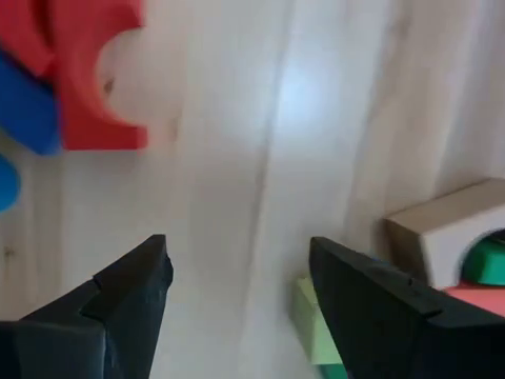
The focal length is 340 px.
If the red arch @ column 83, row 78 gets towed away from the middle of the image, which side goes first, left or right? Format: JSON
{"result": "left"}
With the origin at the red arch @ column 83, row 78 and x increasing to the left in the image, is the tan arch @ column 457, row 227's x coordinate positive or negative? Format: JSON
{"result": "negative"}
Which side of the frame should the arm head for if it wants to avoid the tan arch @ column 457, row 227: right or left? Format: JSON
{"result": "left"}
